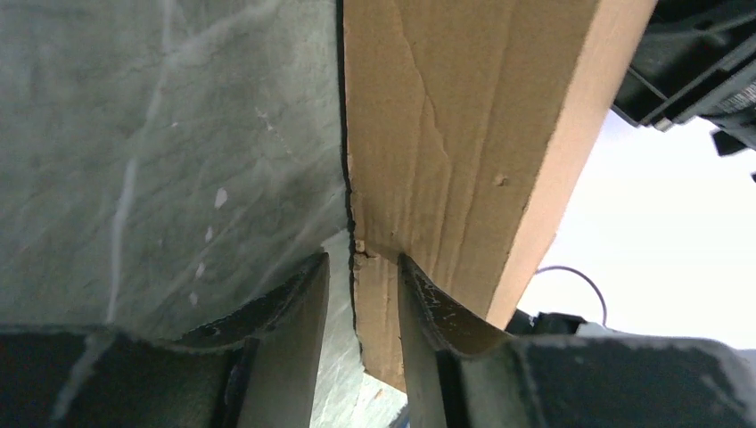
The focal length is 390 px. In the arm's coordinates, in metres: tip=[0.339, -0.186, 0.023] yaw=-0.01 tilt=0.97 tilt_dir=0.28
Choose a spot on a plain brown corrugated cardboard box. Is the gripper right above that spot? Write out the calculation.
Plain brown corrugated cardboard box: pixel (484, 78)
Where the gripper would land: (334, 247)
Error right in the picture ≈ 0.005 m
Error up in the picture ≈ 0.075 m
Picture right, in the arm's axes = (cos(yaw), sin(yaw)) = (cos(-0.01), sin(-0.01)) = (1.000, -0.010)
Picture up, in the arm's axes = (-sin(yaw), cos(yaw)) = (0.010, 1.000)
Move = error right × picture right + error up × picture up = 0.005 × (1.000, -0.010) + 0.075 × (0.010, 1.000) = (0.006, 0.075) m
Target = tip + move = (0.339, -0.186) + (0.006, 0.075) = (0.345, -0.111) m
Distance to move = √(0.006² + 0.075²) = 0.075 m
Lined up (within 0.02 m)? 0.075 ≥ 0.02, so no
